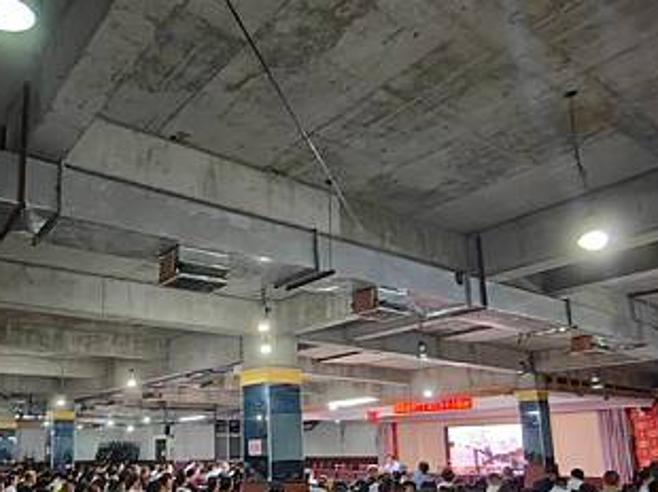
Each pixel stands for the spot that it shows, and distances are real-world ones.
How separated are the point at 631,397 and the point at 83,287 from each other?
56.7 ft

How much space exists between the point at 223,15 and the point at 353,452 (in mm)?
29223

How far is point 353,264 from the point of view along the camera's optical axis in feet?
19.9

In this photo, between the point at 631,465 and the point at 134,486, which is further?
the point at 631,465

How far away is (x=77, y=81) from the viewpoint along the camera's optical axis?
3.43 m

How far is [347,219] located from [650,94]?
2.62 m

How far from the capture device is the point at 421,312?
7.13 meters

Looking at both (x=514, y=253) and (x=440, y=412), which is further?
(x=440, y=412)

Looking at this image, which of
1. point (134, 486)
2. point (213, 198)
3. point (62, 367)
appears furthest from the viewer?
point (62, 367)

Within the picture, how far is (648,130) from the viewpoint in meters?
5.21

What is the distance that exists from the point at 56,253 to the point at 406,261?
13.3 feet

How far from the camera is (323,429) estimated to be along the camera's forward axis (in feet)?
102

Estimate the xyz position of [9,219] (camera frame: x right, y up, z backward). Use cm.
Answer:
(-216, 17, -418)

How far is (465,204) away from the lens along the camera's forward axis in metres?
6.50

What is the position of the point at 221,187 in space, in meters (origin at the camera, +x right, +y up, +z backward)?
(-0.89, 0.45, -5.19)

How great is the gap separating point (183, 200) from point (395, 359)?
12.2 metres

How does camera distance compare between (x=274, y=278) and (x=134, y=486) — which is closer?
(x=274, y=278)

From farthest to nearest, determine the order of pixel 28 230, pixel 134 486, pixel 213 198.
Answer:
pixel 134 486 → pixel 213 198 → pixel 28 230

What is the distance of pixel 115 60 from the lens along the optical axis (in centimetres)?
331

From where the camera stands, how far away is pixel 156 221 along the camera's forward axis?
4686 millimetres

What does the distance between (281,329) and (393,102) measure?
602 cm

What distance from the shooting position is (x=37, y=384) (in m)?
19.3

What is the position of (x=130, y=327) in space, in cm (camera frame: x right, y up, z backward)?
(-394, -164, -1224)
